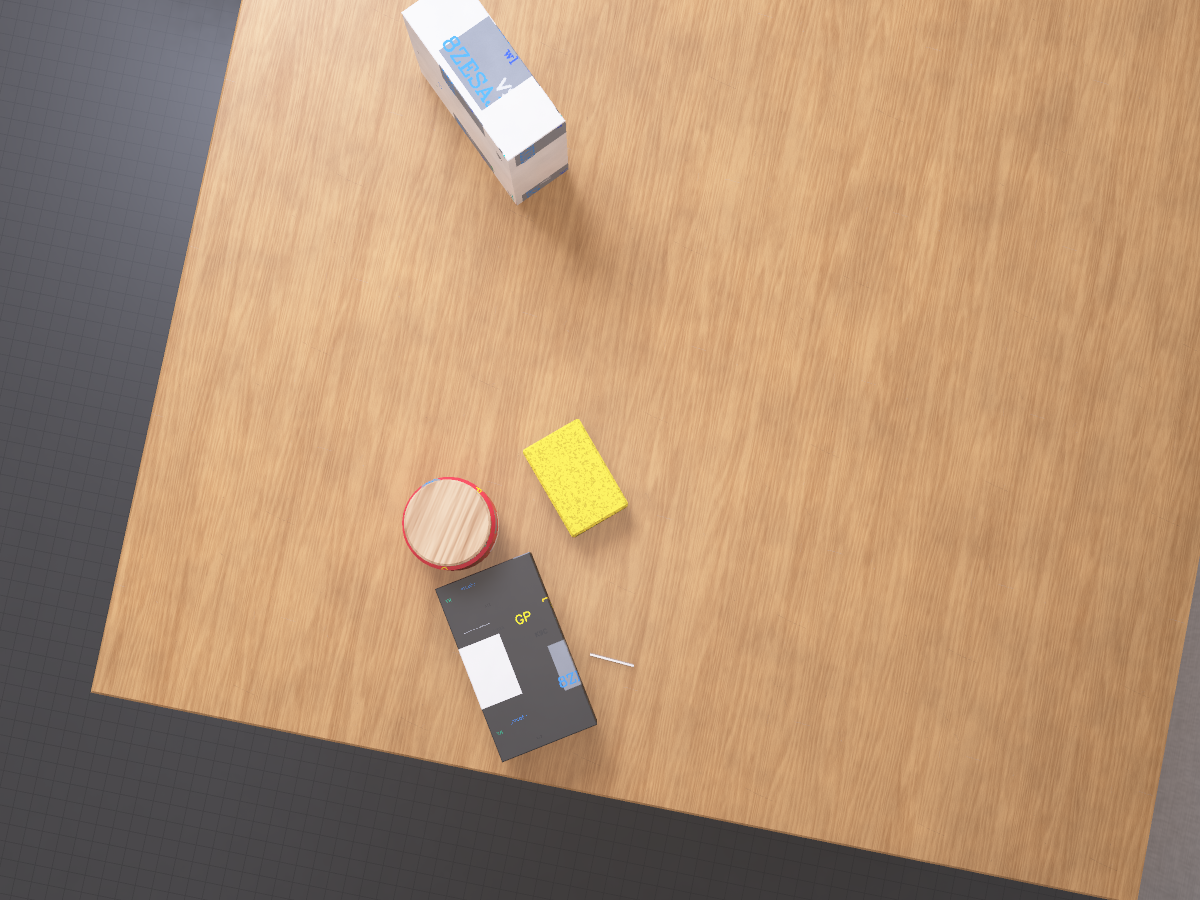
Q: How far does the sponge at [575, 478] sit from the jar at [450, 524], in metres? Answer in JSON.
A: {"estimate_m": 0.14}
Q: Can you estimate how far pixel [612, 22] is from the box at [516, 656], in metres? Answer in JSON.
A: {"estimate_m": 0.61}
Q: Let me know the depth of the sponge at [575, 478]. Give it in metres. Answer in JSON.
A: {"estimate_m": 1.84}
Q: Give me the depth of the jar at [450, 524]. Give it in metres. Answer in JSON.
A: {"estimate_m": 1.77}
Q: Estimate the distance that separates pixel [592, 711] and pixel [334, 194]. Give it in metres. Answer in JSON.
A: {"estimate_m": 0.54}
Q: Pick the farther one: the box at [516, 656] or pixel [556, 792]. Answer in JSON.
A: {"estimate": "pixel [556, 792]"}
